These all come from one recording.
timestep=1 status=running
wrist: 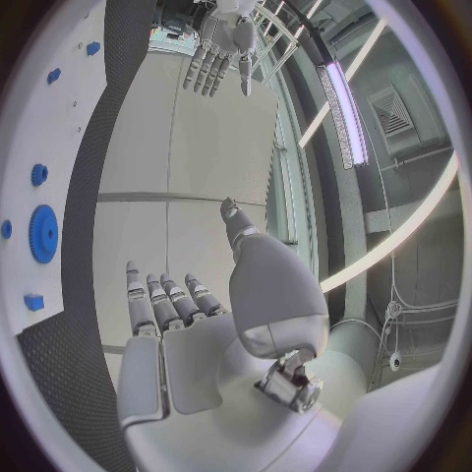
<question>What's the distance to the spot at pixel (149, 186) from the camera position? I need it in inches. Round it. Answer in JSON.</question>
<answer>{"value_in": 25}</answer>
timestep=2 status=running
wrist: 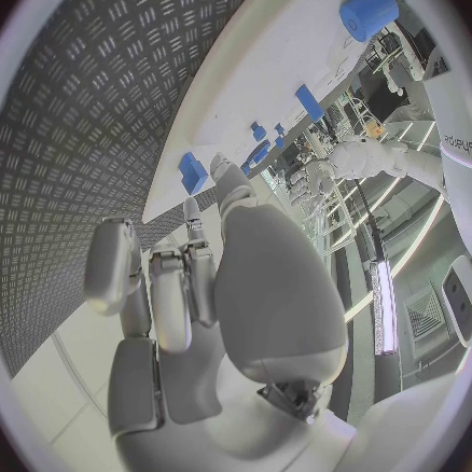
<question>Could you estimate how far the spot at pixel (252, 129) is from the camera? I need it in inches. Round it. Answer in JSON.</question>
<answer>{"value_in": 5}</answer>
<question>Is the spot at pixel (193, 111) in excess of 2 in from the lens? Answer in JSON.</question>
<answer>{"value": true}</answer>
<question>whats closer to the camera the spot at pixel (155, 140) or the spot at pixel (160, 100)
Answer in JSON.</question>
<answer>{"value": "spot at pixel (160, 100)"}</answer>
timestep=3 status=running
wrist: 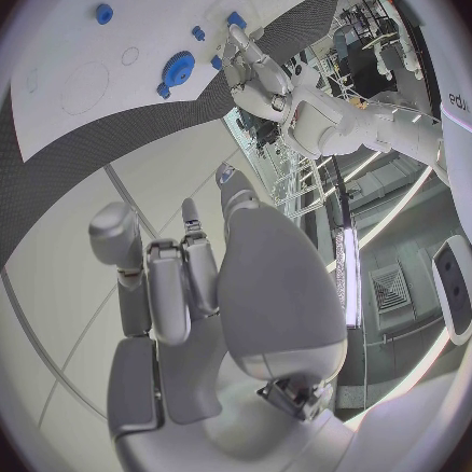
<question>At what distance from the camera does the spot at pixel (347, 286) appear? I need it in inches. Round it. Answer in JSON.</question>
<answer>{"value_in": 20}</answer>
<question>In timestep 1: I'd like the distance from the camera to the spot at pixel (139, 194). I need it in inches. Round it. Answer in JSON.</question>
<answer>{"value_in": 24}</answer>
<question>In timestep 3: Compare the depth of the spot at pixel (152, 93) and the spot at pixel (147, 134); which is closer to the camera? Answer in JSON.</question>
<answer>{"value": "spot at pixel (152, 93)"}</answer>
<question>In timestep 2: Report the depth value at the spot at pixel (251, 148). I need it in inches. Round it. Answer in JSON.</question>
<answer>{"value_in": 10}</answer>
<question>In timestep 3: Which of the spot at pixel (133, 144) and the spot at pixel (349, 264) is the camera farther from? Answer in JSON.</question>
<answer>{"value": "spot at pixel (349, 264)"}</answer>
